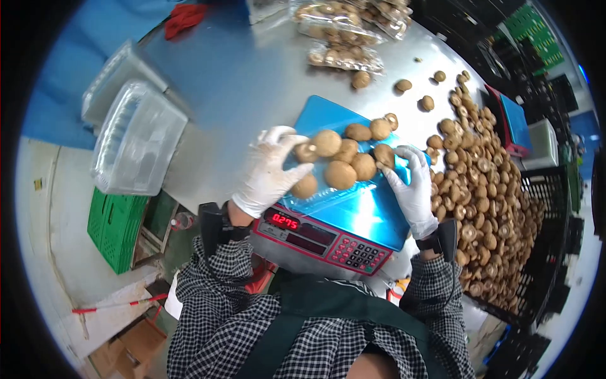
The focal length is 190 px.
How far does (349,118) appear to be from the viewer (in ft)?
1.103

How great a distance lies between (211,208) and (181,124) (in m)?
0.328

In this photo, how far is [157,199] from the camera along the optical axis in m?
1.071

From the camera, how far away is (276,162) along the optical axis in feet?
0.858

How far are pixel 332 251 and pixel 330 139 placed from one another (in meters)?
0.232

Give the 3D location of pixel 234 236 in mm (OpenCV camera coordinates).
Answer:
(-109, 64, 251)

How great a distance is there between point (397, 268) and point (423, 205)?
0.261 m

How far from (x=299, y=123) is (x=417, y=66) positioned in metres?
0.584

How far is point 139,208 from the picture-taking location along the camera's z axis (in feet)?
2.054

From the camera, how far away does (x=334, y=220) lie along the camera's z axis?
367 mm

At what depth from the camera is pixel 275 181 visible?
264 mm

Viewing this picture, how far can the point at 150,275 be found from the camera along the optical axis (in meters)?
0.899

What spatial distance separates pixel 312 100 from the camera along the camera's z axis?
0.344 m

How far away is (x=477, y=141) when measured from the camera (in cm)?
46.1

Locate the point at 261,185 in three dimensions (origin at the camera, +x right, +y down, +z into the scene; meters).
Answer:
(-0.069, -0.007, 0.255)

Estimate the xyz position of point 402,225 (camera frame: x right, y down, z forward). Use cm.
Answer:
(18.5, 7.1, 36.2)
